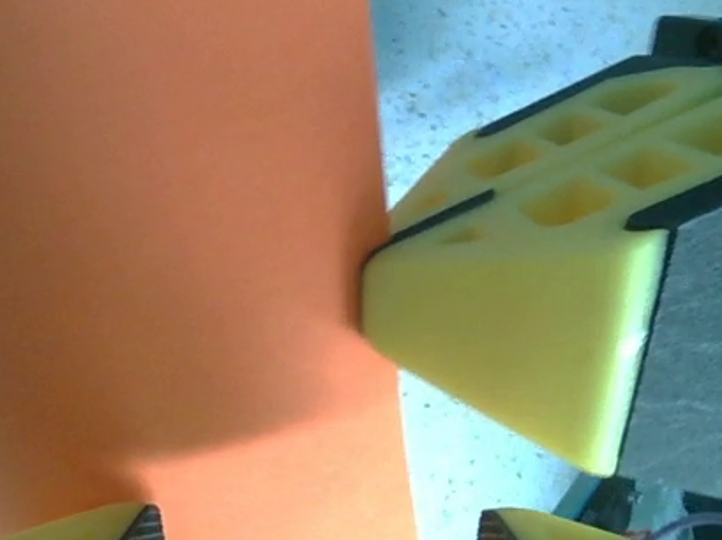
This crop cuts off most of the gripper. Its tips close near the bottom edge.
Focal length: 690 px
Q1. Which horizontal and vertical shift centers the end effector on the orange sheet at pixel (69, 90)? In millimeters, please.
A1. Left by 29 millimeters, up by 57 millimeters

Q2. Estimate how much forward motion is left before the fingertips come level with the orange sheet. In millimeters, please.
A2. 12 millimeters

